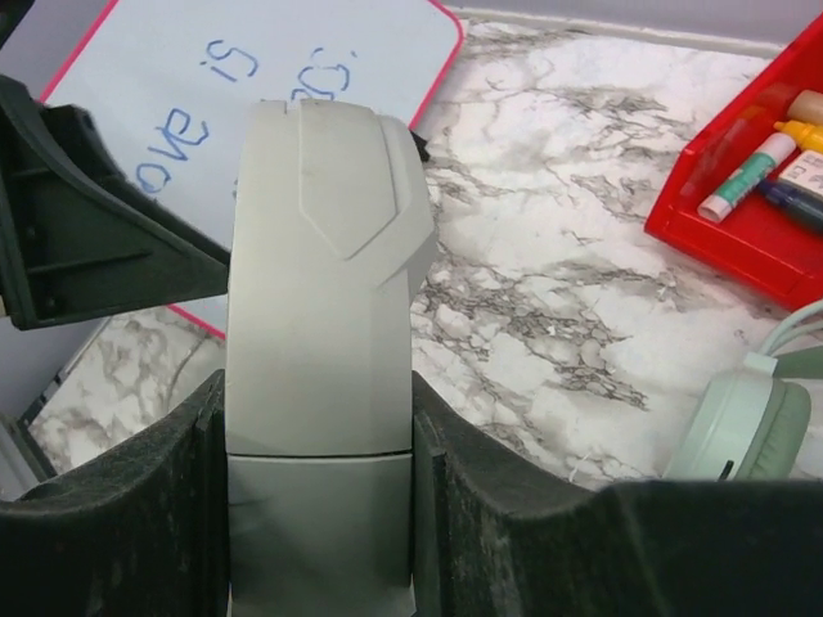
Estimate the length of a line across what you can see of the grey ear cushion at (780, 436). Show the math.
Real size: about 2.2 cm
Opposite edges: (759, 428), (800, 445)
Size in the image = sqrt((800 - 759)^2 + (445 - 428)^2) = 44 px
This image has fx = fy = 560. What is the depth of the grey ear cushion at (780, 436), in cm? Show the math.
Depth = focal length * real size / size in the image = 560 * 2.2 / 44 = 28.0 cm
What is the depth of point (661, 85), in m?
0.509
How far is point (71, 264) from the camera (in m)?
0.228
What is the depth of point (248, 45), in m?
0.536
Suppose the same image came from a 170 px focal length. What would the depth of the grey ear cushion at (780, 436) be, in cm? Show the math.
Depth = focal length * real size / size in the image = 170 * 2.2 / 44 = 8.5 cm
